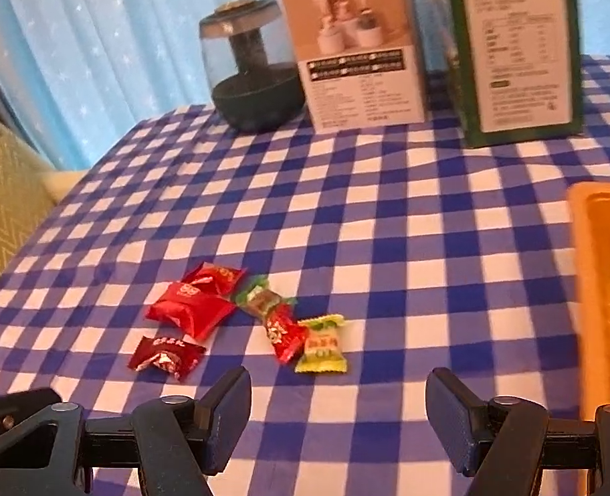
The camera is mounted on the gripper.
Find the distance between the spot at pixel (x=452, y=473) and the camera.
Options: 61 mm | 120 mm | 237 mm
237 mm
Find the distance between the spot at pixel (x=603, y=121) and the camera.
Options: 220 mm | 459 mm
459 mm
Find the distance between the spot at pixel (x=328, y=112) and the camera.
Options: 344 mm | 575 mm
575 mm
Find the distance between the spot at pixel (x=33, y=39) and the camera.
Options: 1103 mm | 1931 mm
1103 mm
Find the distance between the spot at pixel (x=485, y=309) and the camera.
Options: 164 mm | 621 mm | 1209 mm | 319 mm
319 mm
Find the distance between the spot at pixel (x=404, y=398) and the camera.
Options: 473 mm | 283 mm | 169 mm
283 mm
